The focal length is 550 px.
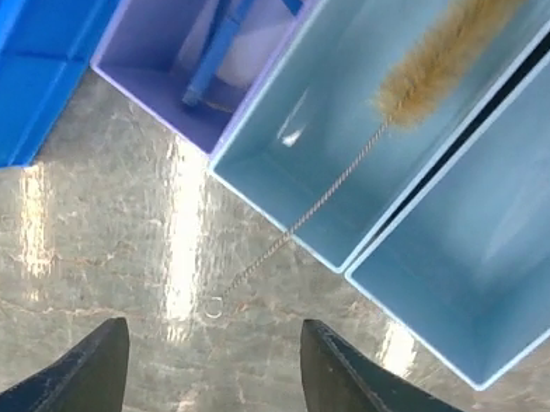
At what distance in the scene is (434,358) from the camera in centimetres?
30.7

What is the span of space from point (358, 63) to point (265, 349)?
0.567 ft

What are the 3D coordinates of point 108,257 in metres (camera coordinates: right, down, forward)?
(-0.110, 0.034, 0.354)

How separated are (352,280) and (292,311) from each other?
0.10 m

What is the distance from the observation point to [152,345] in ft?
1.17

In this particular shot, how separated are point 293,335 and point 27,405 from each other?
0.836 ft

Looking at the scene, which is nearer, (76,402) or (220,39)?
(76,402)

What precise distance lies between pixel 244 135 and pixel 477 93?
0.359ft

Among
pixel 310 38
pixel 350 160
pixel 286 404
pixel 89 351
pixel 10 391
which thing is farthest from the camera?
pixel 286 404

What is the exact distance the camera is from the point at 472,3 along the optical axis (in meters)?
0.25

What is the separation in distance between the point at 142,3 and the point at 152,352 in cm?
21.9

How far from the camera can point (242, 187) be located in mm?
248

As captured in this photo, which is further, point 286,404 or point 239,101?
point 286,404

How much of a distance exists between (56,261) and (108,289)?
0.04 meters

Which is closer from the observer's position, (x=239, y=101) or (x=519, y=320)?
(x=519, y=320)

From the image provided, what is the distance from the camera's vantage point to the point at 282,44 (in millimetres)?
225

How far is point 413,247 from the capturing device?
295 millimetres

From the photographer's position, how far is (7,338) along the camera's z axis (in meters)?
0.39

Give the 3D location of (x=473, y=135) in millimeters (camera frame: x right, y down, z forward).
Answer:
(73, -26, 216)

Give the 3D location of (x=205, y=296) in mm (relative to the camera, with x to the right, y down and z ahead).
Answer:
(-44, 57, 339)

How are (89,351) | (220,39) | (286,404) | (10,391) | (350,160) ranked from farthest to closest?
(286,404) → (350,160) → (220,39) → (89,351) → (10,391)

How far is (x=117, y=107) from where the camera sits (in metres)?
0.33

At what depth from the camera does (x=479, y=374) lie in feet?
0.75
